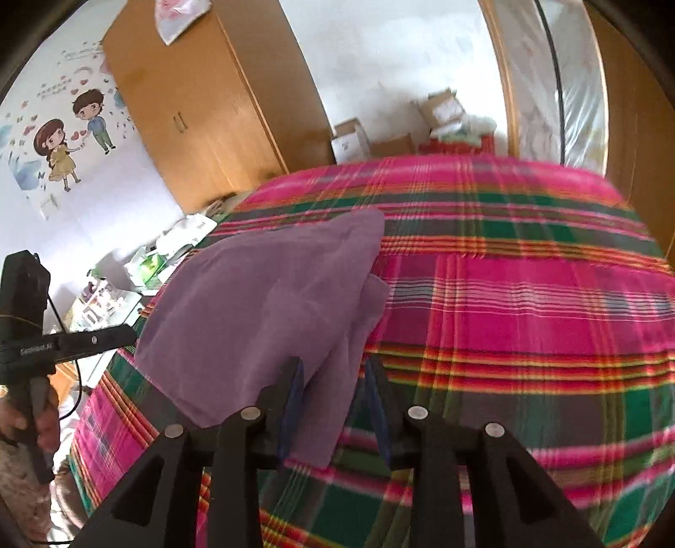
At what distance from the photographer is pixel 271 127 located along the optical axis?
3.008 feet

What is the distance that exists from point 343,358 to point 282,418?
0.283 feet

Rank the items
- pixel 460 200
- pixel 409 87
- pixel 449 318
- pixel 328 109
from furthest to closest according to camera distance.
pixel 328 109, pixel 409 87, pixel 460 200, pixel 449 318

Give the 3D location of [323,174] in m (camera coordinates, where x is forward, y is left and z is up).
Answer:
(0.470, 0.024, 0.238)

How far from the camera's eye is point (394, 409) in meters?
0.082

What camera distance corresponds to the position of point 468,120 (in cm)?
83.5

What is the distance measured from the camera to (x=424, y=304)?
19.2cm

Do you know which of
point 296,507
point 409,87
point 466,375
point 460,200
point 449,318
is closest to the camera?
point 296,507

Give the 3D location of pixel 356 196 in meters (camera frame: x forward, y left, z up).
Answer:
(0.356, -0.030, 0.144)

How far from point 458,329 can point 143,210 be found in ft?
5.359

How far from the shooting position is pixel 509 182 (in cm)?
27.8

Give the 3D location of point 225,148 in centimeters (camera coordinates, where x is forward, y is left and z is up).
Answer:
(95.2, 49.5, 66.3)

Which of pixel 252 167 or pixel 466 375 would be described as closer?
pixel 466 375

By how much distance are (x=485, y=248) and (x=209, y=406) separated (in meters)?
0.267

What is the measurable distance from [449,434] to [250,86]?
3.912 ft

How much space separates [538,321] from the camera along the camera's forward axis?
146 millimetres

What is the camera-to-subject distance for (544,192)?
243 millimetres

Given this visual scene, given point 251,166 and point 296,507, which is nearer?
point 296,507

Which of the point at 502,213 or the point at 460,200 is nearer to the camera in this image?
the point at 502,213

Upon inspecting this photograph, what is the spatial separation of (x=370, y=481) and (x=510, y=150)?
167.2 cm

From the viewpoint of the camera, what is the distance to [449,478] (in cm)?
4.9

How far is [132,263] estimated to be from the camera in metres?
0.813

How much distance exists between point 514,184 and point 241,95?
1005mm
